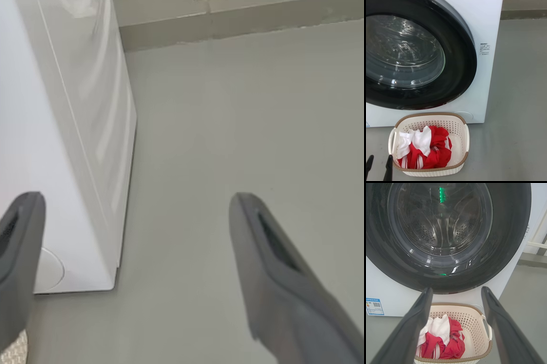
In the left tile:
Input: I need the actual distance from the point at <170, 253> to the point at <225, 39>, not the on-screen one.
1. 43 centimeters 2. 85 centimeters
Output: 2
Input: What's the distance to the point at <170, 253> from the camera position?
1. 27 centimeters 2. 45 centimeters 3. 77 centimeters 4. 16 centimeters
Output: 3
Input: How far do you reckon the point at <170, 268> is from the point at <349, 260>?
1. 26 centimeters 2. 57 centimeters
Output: 1
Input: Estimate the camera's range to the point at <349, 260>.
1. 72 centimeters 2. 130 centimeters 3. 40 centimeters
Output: 1
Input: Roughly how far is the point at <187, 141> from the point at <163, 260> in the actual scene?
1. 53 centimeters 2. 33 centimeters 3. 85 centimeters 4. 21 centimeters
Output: 2
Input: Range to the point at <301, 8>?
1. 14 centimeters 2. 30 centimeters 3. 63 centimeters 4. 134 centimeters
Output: 4
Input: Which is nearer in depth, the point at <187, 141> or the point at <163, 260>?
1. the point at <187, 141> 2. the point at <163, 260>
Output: 2
